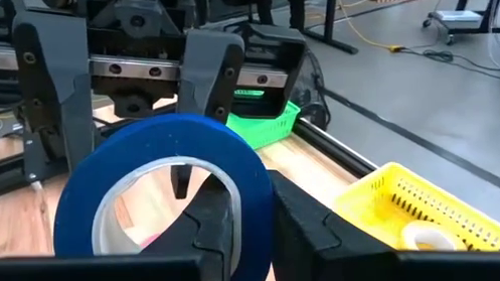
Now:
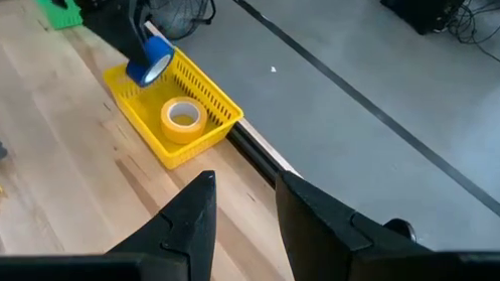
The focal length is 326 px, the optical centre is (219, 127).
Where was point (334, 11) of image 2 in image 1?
[461, 103]
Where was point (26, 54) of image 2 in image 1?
hidden
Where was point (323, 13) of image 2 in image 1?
[448, 107]
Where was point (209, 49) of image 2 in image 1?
hidden
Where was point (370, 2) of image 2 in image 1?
out of view
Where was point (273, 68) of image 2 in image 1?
hidden
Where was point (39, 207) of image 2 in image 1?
out of view
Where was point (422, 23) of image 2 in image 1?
out of view
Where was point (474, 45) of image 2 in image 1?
out of view
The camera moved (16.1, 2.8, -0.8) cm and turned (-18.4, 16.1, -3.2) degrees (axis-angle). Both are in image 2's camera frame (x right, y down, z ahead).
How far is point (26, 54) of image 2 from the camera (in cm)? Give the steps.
Same point in image 1: hidden, so can't triangulate
Depth by eye ≈ 48.4 cm
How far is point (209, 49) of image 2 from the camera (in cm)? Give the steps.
Same point in image 1: hidden, so can't triangulate
Depth by eye ≈ 192.9 cm
